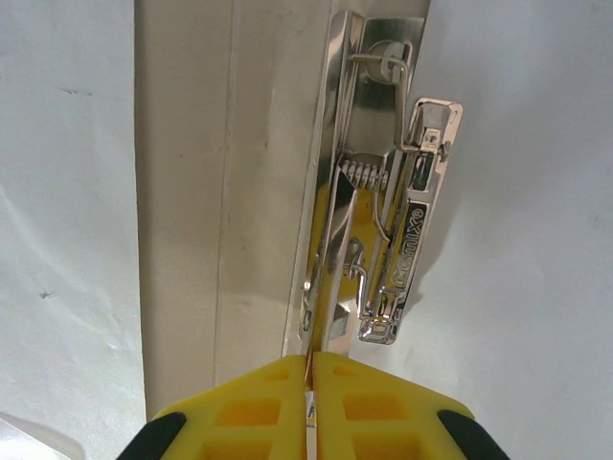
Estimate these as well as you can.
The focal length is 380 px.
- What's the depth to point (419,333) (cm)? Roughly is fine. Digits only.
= 11
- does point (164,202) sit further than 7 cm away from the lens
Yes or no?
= Yes
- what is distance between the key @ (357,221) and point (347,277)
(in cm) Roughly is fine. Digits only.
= Not found
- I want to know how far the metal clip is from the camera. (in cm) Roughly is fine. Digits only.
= 9
